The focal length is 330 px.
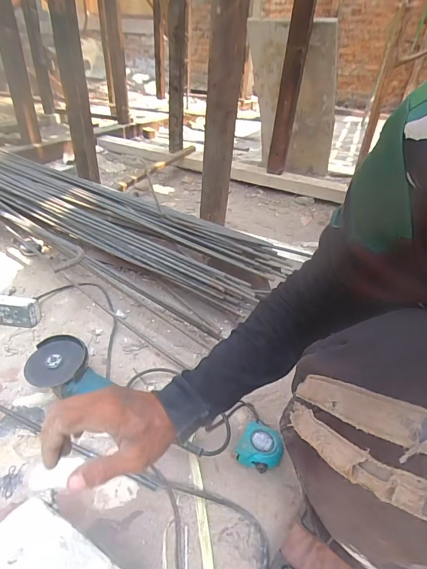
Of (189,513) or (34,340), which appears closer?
(189,513)

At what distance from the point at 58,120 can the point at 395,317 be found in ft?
8.142

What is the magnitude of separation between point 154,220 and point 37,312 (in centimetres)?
38.2

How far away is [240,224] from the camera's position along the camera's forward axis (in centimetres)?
125.2

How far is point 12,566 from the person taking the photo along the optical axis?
33.7 centimetres

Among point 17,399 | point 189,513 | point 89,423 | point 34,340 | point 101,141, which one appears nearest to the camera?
point 89,423

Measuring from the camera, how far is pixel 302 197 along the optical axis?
1.411 meters

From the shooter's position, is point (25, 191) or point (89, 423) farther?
point (25, 191)

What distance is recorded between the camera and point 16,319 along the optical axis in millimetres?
745

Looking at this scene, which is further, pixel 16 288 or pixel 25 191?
pixel 25 191

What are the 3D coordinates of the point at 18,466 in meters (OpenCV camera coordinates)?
(-0.307, 0.285, 0.513)

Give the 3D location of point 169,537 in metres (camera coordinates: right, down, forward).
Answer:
(-0.060, 0.346, 0.449)

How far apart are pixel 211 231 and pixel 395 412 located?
2.499 ft

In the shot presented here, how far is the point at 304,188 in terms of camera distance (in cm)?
140.8

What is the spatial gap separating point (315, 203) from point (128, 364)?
1058 mm

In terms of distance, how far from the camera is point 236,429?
578mm

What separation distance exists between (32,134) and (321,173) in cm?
139.4

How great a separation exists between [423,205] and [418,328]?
6.5 cm

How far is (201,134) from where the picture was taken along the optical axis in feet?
7.449

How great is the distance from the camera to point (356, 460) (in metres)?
0.143

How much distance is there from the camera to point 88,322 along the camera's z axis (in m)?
0.785

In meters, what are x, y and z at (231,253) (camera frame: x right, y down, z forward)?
(0.046, -0.079, 0.844)

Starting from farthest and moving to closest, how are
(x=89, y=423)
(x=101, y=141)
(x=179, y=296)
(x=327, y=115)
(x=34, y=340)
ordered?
(x=101, y=141) > (x=327, y=115) > (x=179, y=296) > (x=34, y=340) > (x=89, y=423)
